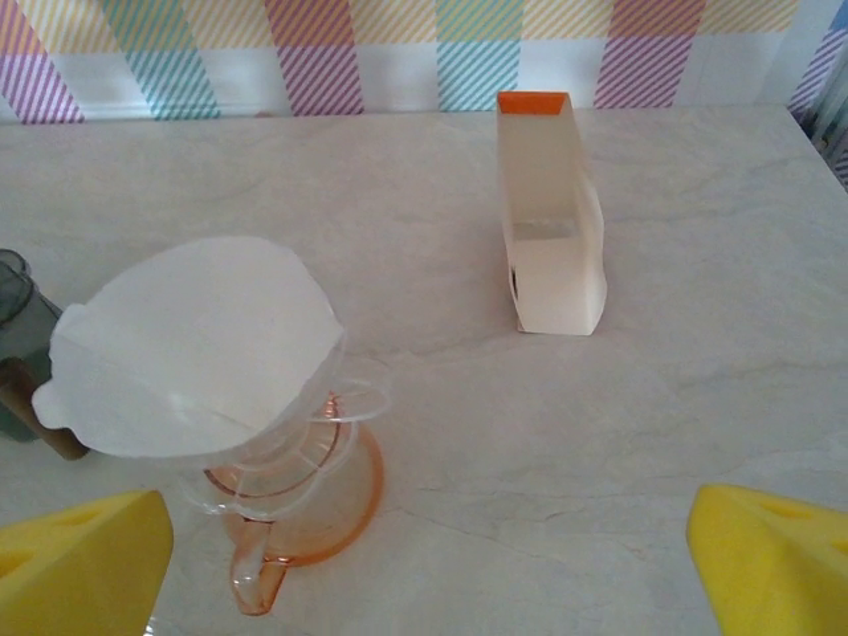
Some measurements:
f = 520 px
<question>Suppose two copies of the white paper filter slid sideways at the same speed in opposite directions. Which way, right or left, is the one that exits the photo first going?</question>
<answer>left</answer>
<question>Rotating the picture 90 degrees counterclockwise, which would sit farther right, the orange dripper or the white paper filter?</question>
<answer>the orange dripper</answer>
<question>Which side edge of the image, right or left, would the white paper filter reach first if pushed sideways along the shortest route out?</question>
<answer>left</answer>
